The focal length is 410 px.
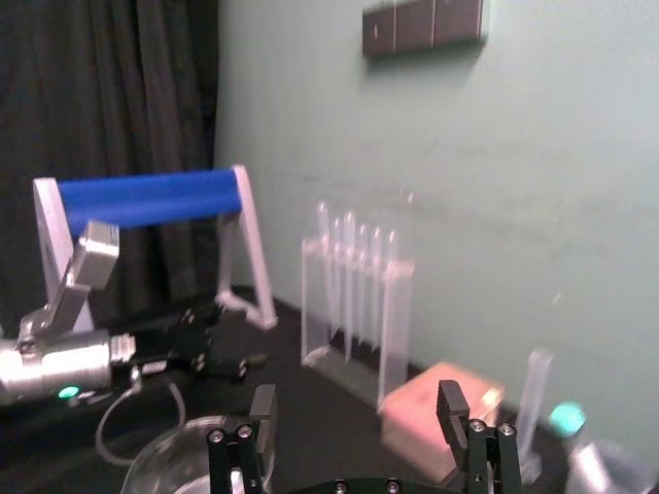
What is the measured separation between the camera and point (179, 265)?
3.176 ft

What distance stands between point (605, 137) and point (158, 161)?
0.86m

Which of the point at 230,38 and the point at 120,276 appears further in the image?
the point at 230,38

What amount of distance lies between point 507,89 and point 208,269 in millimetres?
754

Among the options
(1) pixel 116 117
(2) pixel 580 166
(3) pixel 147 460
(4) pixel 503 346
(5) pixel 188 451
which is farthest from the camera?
(1) pixel 116 117

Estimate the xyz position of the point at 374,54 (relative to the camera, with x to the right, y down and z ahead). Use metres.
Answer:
(0.084, -0.414, 0.835)

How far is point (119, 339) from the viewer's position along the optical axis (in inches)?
16.00

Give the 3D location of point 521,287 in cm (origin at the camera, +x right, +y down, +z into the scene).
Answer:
(34.3, 6.2, 73.6)

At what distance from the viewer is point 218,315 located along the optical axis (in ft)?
1.58

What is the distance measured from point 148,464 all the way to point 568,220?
0.67m

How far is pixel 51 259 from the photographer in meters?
0.50

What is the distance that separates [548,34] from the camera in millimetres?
628

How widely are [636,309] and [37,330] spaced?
2.496ft

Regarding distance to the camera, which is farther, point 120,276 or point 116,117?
point 120,276

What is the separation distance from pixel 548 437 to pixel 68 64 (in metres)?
1.23

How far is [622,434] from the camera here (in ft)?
2.17

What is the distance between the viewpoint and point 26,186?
1.00 metres

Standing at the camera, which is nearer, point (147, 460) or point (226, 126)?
point (147, 460)

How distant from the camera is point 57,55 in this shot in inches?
38.23

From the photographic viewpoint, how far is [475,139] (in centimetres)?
74.7

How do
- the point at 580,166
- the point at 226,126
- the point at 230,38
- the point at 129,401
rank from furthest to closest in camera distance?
1. the point at 226,126
2. the point at 230,38
3. the point at 580,166
4. the point at 129,401

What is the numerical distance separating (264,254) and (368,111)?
2.062ft

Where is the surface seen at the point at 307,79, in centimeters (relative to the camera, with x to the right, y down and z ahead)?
(-6.8, -45.0, 104.4)
